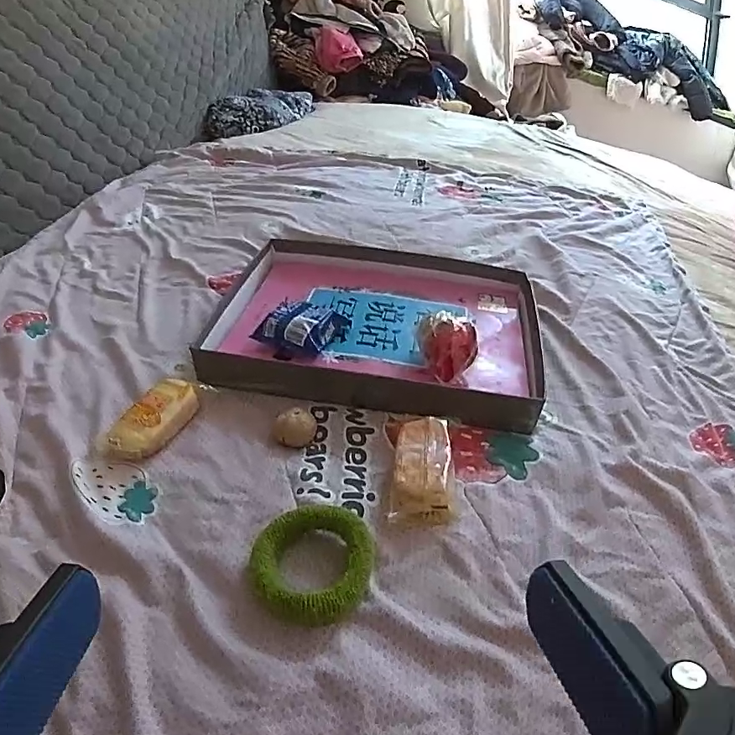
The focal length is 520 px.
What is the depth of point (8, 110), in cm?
64.8
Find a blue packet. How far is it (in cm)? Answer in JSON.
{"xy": [294, 329], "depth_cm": 46.1}
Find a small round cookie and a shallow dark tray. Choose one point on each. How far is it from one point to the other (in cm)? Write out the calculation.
Small round cookie: at (293, 425), depth: about 39.4 cm
Shallow dark tray: at (364, 396), depth: about 42.3 cm
Difference across the image: about 6.2 cm
Depth difference = 42.3 - 39.4 = 2.9 cm
Straight-line distance = sqrt(difference across the image^2 + depth difference^2) = sqrt(6.2^2 + 2.9^2) = 6.8 cm
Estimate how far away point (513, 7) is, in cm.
178.0
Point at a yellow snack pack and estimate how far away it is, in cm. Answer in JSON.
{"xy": [150, 421], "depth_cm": 37.9}
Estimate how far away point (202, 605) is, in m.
0.286
